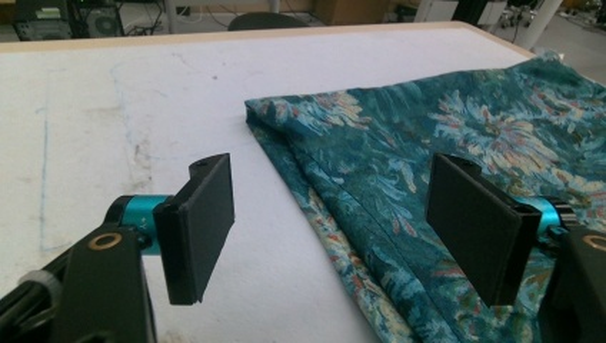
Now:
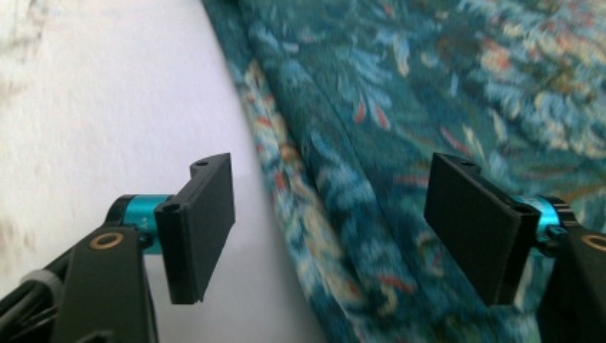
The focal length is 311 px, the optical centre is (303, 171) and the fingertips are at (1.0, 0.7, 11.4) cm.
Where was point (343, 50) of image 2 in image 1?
[372, 178]
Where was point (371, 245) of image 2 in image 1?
[433, 323]
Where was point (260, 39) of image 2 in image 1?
[317, 176]
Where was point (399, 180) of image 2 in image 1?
[434, 275]
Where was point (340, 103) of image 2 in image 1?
[383, 221]
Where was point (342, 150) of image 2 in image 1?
[396, 258]
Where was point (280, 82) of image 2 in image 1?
[341, 209]
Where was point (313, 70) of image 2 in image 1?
[359, 197]
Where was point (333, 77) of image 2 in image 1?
[372, 201]
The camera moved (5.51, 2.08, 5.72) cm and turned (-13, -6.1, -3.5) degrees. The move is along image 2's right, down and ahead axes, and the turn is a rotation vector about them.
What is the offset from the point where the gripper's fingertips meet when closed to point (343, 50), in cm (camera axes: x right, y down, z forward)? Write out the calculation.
Match in image 1: (372, 178)
Lens distortion: small
With the camera's turn undone = (372, 178) rotated by (13, 6.1, 3.5) degrees = (411, 111)
Disparity in x = 411 - 343 = 68 px
Pixels from centre = 411 - 303 = 108 px
Depth = (focal length * move right - pixels from centre * move ahead) / disparity = (311 * 5.51 - 108 * 5.72) / 68 = (1713.61 - 617.76) / 68 = 1095.85 / 68 = 16.1 cm
Right of the camera = (x - centre x) * depth / focal length = (343 - 303) * 16.1 / 311 = 2.1 cm
Down from the camera = (y - centre y) * depth / focal length = (50 - 171) * 16.1 / 311 = -6.3 cm
From the fingertips = (right, down, depth) - fingertips = (2.1, -6.3, 16.1) - (1.0, 0.7, 11.4) = (1.1, -7.0, 4.7) cm
Between the fingers? no
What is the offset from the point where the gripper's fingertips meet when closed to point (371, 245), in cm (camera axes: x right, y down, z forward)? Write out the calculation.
Match in image 1: (433, 323)
Lens distortion: small
With the camera's turn undone = (433, 323) rotated by (13, 6.1, 3.5) degrees = (454, 256)
Disparity in x = 454 - 371 = 83 px
Pixels from centre = 454 - 303 = 151 px
Depth = (focal length * move right - pixels from centre * move ahead) / disparity = (311 * 5.51 - 151 * 5.72) / 83 = (1713.61 - 863.72) / 83 = 849.89 / 83 = 10.2 cm
Right of the camera = (x - centre x) * depth / focal length = (371 - 303) * 10.2 / 311 = 2.2 cm
Down from the camera = (y - centre y) * depth / focal length = (245 - 171) * 10.2 / 311 = 2.4 cm
From the fingertips = (right, down, depth) - fingertips = (2.2, 2.4, 10.2) - (1.0, 0.7, 11.4) = (1.2, 1.7, -1.2) cm
Between the fingers? maybe
